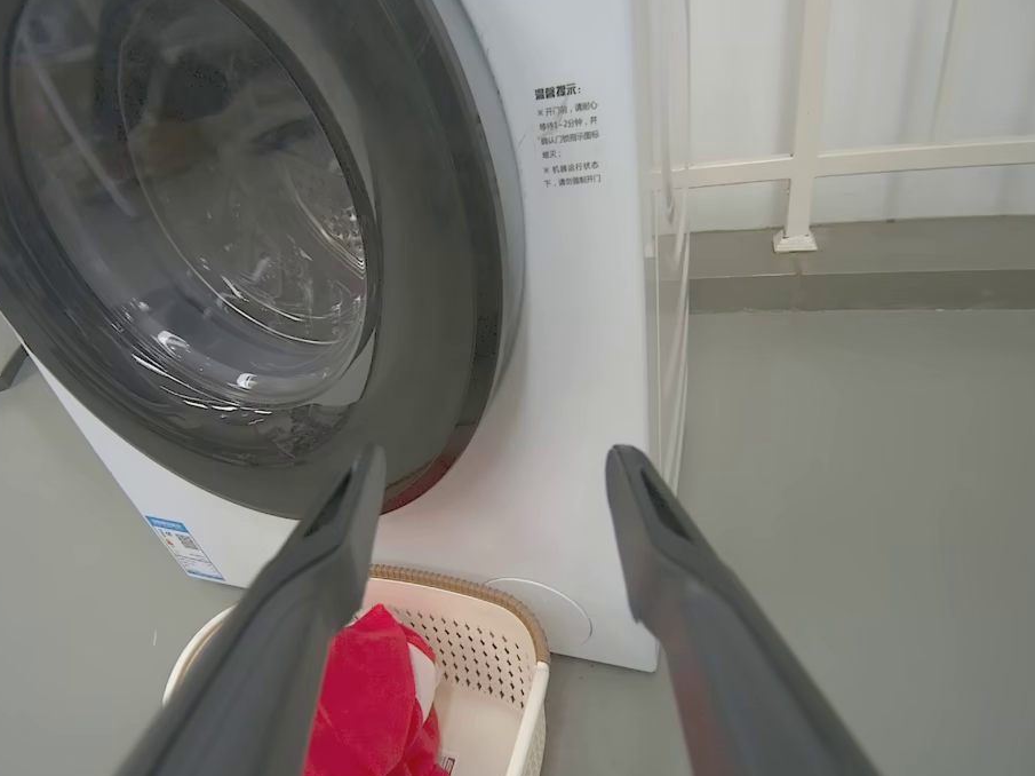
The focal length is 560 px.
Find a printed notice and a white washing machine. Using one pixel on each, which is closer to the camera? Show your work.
Printed notice: at (566, 109), depth ≈ 27.5 cm
White washing machine: at (252, 277), depth ≈ 46.5 cm
Comparison: 27.5 < 46.5
Closer to the camera: printed notice
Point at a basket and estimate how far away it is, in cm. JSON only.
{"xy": [475, 624], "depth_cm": 48.3}
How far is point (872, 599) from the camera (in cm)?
53.0
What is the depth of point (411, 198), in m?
0.292
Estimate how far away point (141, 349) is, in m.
0.477
